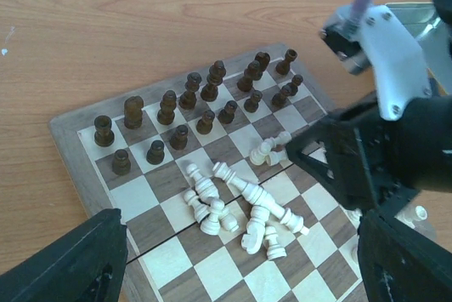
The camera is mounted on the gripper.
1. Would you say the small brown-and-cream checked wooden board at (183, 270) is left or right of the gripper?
left
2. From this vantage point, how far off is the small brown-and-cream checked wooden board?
260 mm
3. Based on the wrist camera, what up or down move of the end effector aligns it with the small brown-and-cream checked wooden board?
down by 152 mm
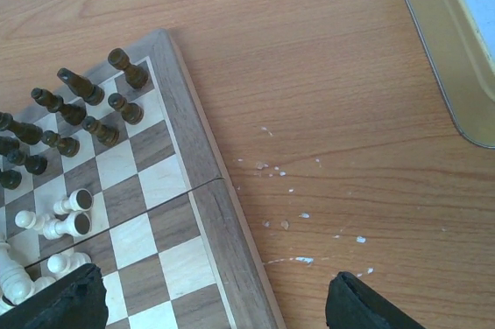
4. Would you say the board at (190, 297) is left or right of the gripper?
left
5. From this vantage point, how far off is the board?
199 mm
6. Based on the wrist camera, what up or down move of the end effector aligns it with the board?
down by 87 mm
